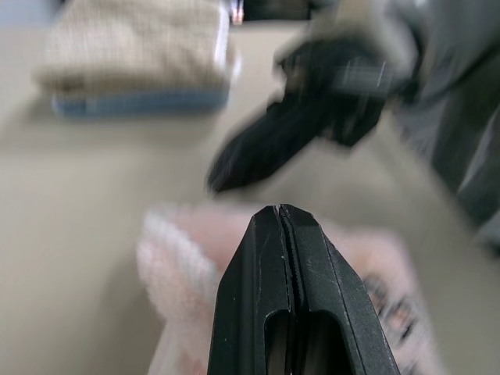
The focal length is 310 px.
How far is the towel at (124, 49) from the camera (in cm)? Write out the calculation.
Physical size ≈ 16.9 cm
Edges: (46, 49), (233, 49)
Size in pixels = 233 - 46 = 187 px
Distance = focal length × physical size / size in pixels = 310 × 16.9 / 187 = 28.0 cm
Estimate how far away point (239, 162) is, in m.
0.15
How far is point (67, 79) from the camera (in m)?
0.25
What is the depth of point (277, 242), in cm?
7.2
